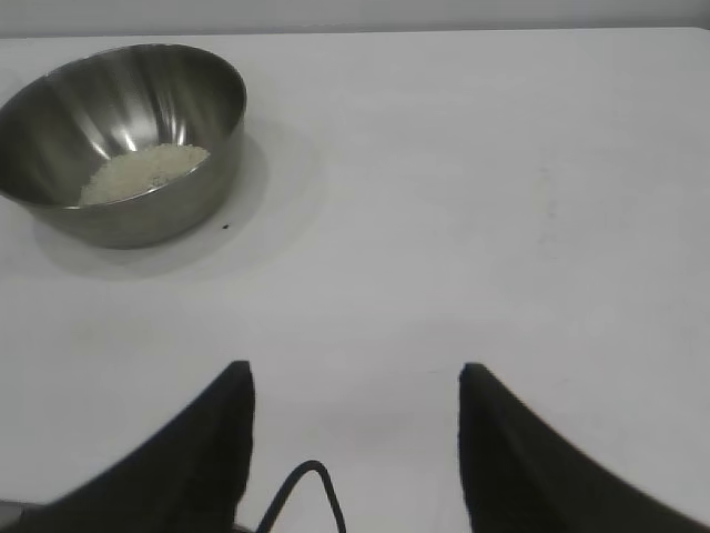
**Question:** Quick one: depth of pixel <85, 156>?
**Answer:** The camera is 46.9 centimetres from pixel <85, 156>.

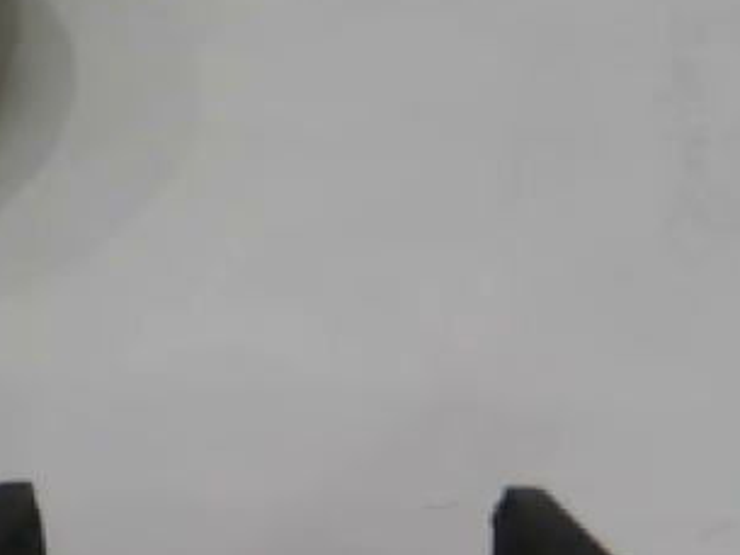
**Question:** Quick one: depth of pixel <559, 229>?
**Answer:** The camera is 42.2 centimetres from pixel <559, 229>.

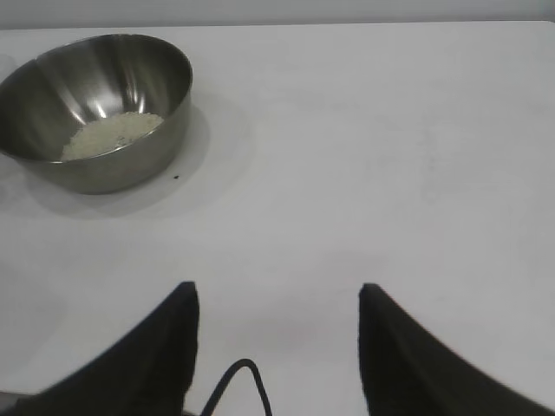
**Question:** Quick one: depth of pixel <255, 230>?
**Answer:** The camera is 39.6 centimetres from pixel <255, 230>.

